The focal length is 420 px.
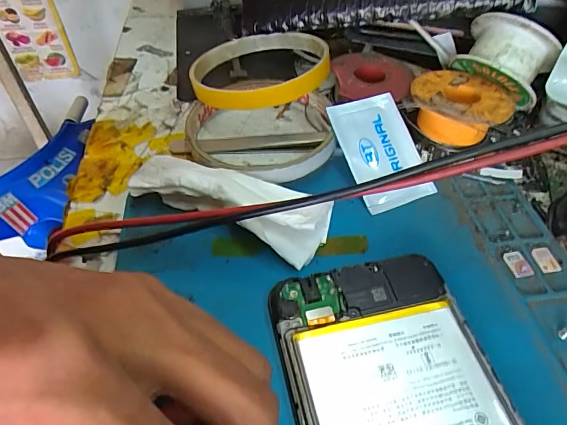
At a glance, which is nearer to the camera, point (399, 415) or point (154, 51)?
point (399, 415)

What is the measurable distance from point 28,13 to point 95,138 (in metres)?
1.373

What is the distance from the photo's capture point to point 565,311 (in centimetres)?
17.0

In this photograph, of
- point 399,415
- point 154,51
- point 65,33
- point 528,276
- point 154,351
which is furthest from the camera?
point 65,33

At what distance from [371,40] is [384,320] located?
19.3 cm

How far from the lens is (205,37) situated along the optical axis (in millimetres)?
316

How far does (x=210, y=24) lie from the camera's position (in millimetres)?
331

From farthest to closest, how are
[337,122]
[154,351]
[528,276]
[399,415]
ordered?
[337,122]
[528,276]
[399,415]
[154,351]

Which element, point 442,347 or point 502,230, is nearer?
point 442,347

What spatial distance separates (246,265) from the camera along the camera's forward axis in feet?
0.598

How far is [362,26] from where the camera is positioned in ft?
0.840

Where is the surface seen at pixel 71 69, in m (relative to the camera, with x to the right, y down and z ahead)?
(-0.731, -0.492, 1.442)

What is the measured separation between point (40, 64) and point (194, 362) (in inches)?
63.73

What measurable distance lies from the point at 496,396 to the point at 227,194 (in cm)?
12.6

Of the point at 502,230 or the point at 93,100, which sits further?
the point at 93,100

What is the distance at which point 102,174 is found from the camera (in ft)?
0.716

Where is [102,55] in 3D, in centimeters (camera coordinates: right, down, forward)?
(-60.8, -52.9, 140.3)

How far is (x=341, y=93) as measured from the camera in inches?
9.00

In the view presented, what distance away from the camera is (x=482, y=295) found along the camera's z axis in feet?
0.561

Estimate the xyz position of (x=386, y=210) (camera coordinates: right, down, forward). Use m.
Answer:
(0.051, -0.001, 0.206)

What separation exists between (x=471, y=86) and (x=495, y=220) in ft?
0.258

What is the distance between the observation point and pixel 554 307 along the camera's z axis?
0.171 metres

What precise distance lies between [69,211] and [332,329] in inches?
5.49
